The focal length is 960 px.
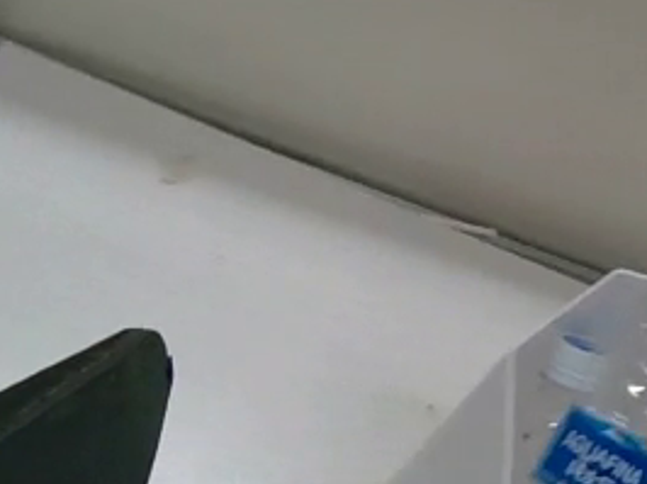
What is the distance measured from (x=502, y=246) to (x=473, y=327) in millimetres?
95

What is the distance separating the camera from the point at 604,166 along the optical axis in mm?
741

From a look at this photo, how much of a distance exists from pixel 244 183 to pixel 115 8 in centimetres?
15.9

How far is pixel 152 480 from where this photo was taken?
632 millimetres

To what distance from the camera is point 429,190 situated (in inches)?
32.17

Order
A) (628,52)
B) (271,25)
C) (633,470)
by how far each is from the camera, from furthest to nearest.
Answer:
(271,25), (628,52), (633,470)

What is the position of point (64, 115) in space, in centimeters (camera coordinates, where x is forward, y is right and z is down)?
(74.2, -18.9, -9.4)

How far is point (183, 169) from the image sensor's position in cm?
75.4

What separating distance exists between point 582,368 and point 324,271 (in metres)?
0.302

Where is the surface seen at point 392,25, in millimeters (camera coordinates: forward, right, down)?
(662, 49, -150)

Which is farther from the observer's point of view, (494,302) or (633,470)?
(494,302)

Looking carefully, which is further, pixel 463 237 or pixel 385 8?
pixel 463 237

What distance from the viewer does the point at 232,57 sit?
725 mm

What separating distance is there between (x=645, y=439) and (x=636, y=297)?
7.2 centimetres

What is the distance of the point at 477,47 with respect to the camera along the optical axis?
2.173 ft

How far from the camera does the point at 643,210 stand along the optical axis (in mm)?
777

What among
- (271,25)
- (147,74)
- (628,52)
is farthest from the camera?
(147,74)

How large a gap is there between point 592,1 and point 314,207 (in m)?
0.281

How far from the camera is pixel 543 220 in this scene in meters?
0.819

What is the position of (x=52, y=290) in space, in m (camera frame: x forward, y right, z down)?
(0.673, -0.180, 0.033)

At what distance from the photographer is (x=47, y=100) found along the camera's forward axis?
74.3cm

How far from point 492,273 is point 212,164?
24.9 cm
